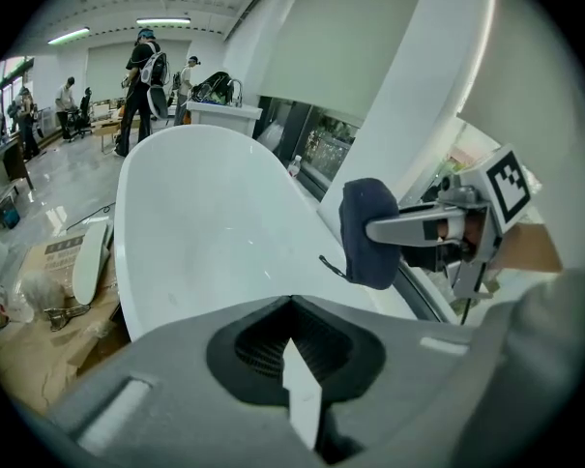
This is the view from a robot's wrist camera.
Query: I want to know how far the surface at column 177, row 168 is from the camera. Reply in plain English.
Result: Seen from the camera, the surface at column 177, row 168 lies at a depth of 578 mm.
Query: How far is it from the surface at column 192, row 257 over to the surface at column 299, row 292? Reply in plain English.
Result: The Euclidean distance from the surface at column 192, row 257 to the surface at column 299, row 292 measures 582 mm.
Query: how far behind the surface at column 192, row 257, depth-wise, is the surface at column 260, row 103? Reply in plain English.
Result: With the surface at column 192, row 257 set to zero depth, the surface at column 260, row 103 sits at 614 mm.
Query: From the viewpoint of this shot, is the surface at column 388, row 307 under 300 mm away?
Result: no
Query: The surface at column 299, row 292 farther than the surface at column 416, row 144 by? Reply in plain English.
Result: The surface at column 299, row 292 is more remote from the camera than the surface at column 416, row 144 by 380 mm.
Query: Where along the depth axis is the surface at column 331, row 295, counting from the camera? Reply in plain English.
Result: The z-distance from the camera to the surface at column 331, row 295 is 545 mm.
